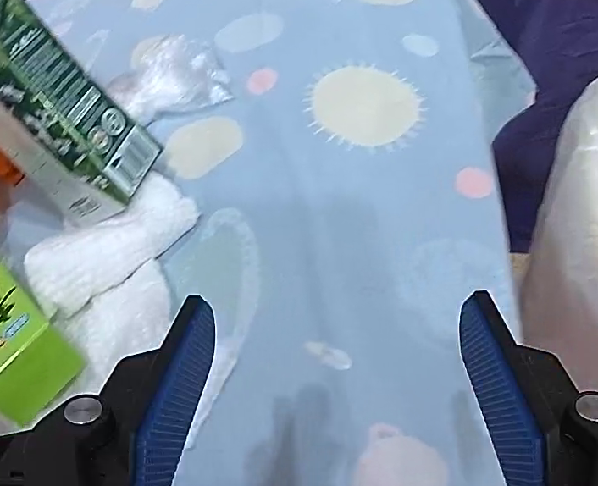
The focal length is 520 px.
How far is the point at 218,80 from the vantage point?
11.79 inches

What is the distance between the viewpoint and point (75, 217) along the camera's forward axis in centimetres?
24.5

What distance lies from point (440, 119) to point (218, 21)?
0.180 metres

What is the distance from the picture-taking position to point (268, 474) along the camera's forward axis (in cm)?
17.7

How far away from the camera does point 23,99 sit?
0.196 m

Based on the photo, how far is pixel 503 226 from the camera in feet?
0.748

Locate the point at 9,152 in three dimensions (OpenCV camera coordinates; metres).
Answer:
(-0.136, -0.038, 0.217)

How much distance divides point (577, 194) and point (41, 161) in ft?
0.762

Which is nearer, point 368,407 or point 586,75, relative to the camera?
point 368,407

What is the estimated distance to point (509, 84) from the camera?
17.77 inches

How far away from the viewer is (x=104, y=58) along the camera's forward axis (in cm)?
34.5

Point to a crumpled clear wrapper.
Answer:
(177, 69)

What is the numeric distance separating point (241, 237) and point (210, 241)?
15 millimetres

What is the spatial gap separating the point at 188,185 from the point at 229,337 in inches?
3.50

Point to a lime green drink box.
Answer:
[12,328]

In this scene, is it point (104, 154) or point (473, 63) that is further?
point (473, 63)

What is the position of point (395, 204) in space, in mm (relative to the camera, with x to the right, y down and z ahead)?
(45, -17, 239)

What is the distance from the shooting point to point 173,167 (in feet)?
0.890

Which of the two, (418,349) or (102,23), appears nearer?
(418,349)
